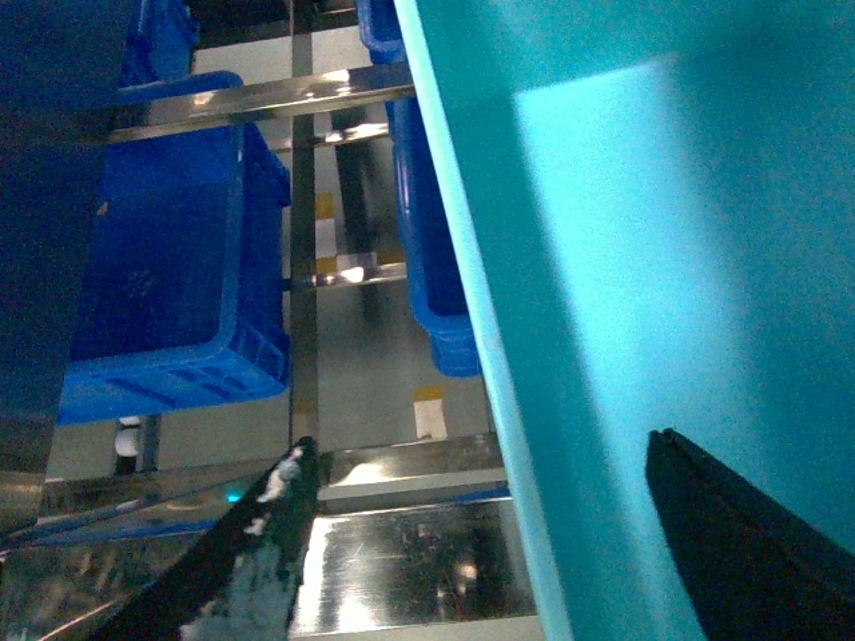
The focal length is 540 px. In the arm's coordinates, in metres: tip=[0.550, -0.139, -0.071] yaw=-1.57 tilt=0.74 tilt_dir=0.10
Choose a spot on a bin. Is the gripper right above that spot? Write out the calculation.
Bin: at (668, 200)
Spot straight below the gripper: (488, 447)
Gap right in the picture ≈ 0.069 m
Gap up in the picture ≈ 0.085 m
Picture right, in the arm's axes = (cos(yaw), sin(yaw)) = (cos(-1.57), sin(-1.57)) = (0.001, -1.000)
Picture up, in the arm's axes = (-sin(yaw), cos(yaw)) = (1.000, 0.001)
Move = gap right × picture right + gap up × picture up = 0.069 × (0.001, -1.000) + 0.085 × (1.000, 0.001) = (0.085, -0.069) m
Goal = tip + move = (0.550, -0.139) + (0.085, -0.069) = (0.635, -0.208) m
Distance to move = √(0.085² + (-0.069)²) = 0.109 m
Lined up (within 0.02 m)? 0.109 ≥ 0.02, so no
